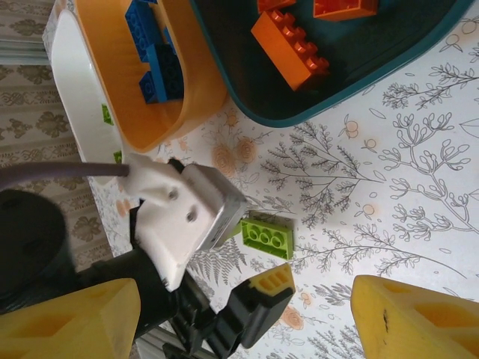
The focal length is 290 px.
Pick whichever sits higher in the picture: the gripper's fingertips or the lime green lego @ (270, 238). In the picture, the lime green lego @ (270, 238) appears higher than the gripper's fingertips.
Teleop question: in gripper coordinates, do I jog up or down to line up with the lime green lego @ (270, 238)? For pointing at the lime green lego @ (270, 238), the required vertical shift in the end effector's frame is down.
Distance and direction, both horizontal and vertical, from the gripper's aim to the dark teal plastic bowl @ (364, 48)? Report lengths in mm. In the plane normal to the approach direction, the tool must move to align with the dark teal plastic bowl by 88 mm right and 69 mm up.
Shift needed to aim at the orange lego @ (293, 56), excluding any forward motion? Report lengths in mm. To line the gripper up with the orange lego @ (293, 56), it should move 38 mm right and 63 mm up.
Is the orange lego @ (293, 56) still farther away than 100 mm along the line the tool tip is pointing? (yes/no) yes
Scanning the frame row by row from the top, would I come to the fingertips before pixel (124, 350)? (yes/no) Yes.
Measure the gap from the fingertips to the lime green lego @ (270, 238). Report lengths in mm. The gap between the jaw tips and the lime green lego @ (270, 238) is about 224 mm.
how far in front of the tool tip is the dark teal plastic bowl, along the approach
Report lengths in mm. The forward distance from the fingertips along the tool axis to the dark teal plastic bowl is 156 mm.
